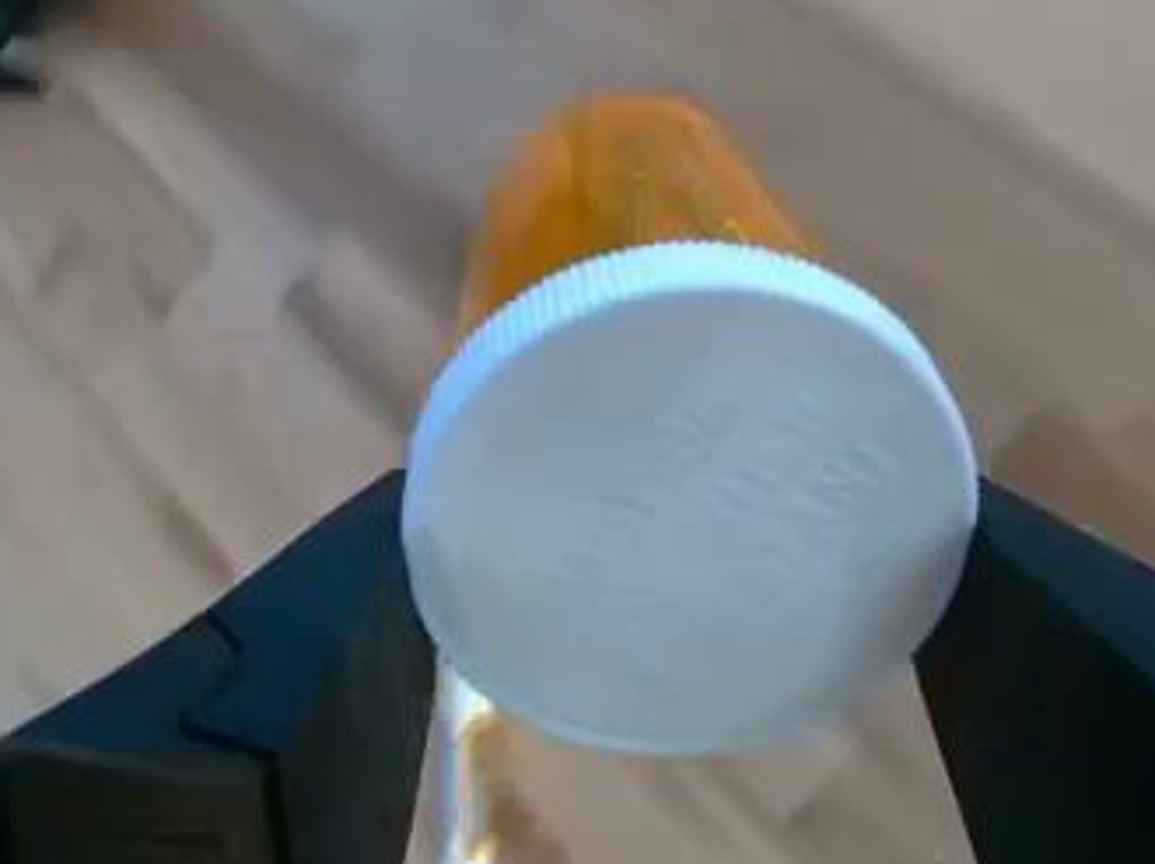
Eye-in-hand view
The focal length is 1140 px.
For the white cap located at x=694, y=491, is its width over 7.4 cm? True or false? Answer: false
